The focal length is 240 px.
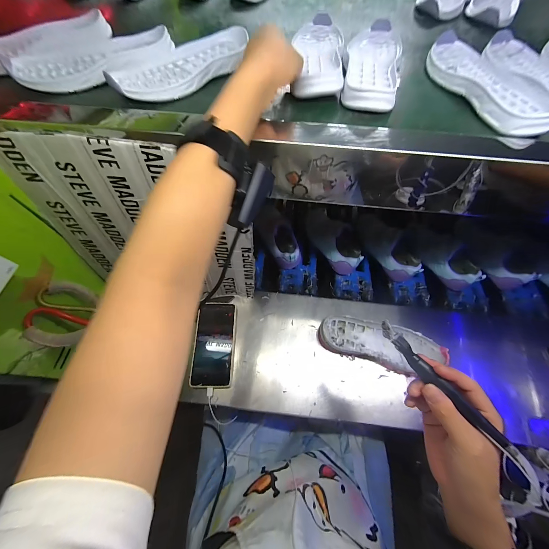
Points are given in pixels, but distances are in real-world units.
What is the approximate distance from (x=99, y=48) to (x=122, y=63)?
0.06 m

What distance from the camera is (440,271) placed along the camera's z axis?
0.59 meters

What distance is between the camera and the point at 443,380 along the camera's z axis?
0.795 feet

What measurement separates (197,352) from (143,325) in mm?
353

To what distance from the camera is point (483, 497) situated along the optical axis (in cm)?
21.8

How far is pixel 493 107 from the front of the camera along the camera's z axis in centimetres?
29.5

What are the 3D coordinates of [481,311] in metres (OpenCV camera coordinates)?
(0.510, 0.091, 0.588)

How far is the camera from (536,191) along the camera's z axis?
26.11 inches

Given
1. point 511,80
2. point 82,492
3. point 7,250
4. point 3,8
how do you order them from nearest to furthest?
point 82,492, point 511,80, point 7,250, point 3,8

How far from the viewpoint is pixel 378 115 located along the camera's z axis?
31.1 cm

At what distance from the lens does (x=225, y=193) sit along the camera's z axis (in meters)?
0.21

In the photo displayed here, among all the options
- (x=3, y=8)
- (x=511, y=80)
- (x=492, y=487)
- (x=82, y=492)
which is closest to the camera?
(x=82, y=492)

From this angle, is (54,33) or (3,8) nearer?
(54,33)

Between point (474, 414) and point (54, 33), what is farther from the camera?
point (54, 33)

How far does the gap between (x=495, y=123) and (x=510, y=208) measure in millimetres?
663

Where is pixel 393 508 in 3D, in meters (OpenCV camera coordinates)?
(0.244, 0.479, 0.489)

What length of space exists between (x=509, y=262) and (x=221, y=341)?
2.305 ft

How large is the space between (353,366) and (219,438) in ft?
1.08

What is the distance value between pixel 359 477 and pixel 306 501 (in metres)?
0.25

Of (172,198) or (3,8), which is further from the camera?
(3,8)

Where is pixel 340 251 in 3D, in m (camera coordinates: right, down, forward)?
(0.163, -0.057, 0.589)

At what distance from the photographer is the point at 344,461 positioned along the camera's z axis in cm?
48.5

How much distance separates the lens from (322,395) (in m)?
0.46
